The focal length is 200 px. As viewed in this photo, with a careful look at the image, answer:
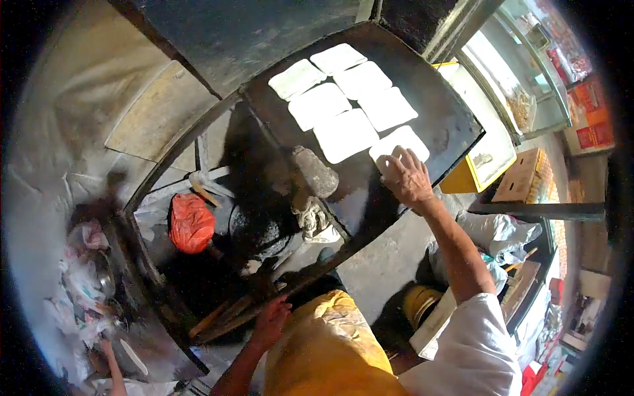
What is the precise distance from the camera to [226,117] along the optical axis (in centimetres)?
66.2

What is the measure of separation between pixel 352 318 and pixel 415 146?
554 mm

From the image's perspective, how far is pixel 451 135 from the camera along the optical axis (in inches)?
19.06

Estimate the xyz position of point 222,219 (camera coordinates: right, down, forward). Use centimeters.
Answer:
(-51.7, 10.5, 109.9)

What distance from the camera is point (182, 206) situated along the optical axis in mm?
928

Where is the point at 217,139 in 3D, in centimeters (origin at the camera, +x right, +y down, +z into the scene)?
(-38.9, -25.2, 74.2)

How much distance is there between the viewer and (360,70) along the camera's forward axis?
1.666 feet

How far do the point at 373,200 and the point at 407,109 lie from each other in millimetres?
285

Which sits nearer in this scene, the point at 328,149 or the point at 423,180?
the point at 423,180

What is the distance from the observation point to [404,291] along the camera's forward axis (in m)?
1.154

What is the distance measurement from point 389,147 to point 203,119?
23.15 inches

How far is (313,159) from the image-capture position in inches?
18.17

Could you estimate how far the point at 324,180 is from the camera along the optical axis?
0.465m

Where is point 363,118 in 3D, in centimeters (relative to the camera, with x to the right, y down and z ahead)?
(14.0, -22.3, 50.4)

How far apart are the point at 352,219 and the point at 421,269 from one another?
3.229 ft

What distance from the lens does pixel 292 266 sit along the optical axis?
1154mm

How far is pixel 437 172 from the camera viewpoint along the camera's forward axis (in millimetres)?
486

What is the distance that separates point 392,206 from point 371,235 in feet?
0.307

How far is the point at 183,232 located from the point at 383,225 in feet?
3.277
